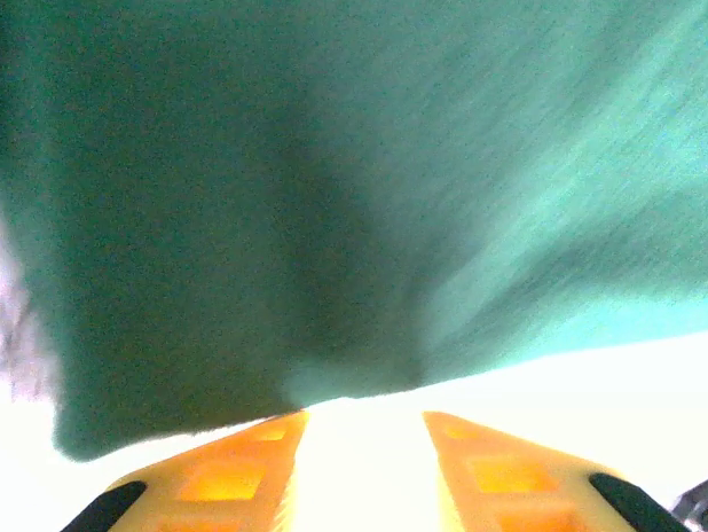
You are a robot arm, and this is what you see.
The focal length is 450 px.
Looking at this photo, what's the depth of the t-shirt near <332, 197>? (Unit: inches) 2.9in
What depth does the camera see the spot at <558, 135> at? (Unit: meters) 0.082m
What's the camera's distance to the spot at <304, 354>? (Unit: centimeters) 9.0cm
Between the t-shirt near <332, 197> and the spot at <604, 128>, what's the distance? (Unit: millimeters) 54mm
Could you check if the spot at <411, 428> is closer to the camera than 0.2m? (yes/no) Yes
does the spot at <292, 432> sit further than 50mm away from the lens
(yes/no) Yes
